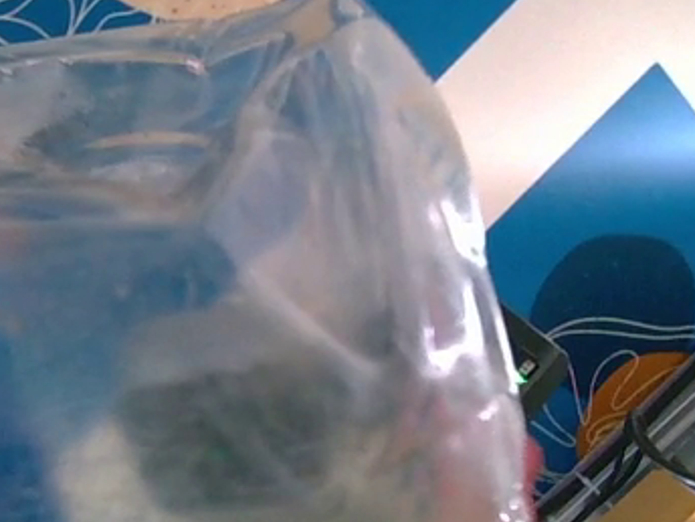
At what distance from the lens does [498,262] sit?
2.331 feet

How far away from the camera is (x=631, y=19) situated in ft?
2.306

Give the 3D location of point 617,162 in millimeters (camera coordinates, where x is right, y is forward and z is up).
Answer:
(228, 723, 83)

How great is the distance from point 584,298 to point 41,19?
512mm

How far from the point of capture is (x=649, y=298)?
0.757 meters

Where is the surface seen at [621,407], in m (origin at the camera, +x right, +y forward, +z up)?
(0.253, 0.773, -0.138)

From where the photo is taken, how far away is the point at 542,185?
2.324 ft

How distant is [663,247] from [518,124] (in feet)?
0.596

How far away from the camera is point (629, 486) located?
0.743 metres

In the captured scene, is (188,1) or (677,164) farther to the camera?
(677,164)

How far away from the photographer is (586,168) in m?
0.717

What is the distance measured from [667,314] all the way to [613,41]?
0.249 meters

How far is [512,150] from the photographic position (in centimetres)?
69.6

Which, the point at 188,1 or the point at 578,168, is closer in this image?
the point at 188,1

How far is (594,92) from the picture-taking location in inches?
27.80

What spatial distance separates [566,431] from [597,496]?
63mm

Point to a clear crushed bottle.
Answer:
(136,440)
